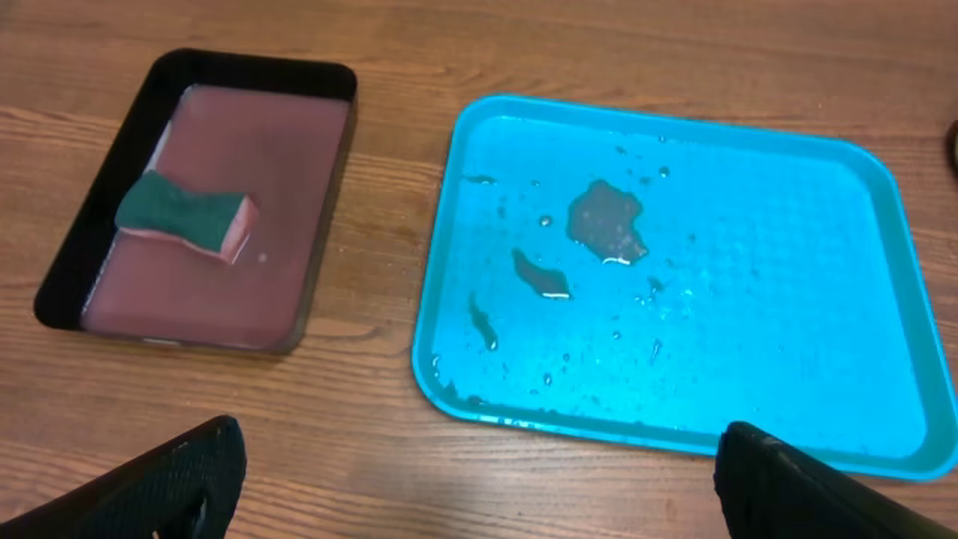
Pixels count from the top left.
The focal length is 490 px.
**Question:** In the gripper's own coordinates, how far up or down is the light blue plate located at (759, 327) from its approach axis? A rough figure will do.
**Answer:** 6 in down

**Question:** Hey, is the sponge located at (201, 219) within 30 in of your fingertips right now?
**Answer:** yes

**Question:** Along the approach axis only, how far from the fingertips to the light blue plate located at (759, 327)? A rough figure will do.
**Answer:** 10 in

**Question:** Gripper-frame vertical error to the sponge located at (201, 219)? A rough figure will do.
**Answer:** 2 in down

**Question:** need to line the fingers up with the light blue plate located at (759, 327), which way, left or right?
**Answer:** right

